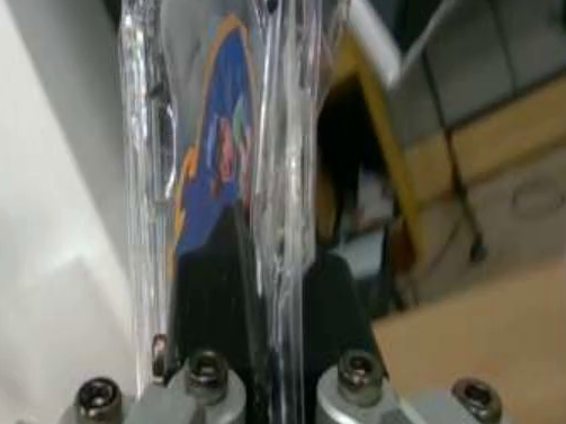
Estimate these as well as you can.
Q: Which is closest to the camera between the spot at x=502, y=104 and the spot at x=518, y=324?
A: The closer one is the spot at x=518, y=324.
Q: Which is closest to the camera between the spot at x=501, y=198 and the spot at x=111, y=260?
A: The closer one is the spot at x=111, y=260.
Q: Determine whether the spot at x=483, y=243 is positioned at a distance of less than 2 metres from the camera. (yes/no)
A: no
Q: distance camera the spot at x=463, y=141
A: The depth is 2.80 metres.
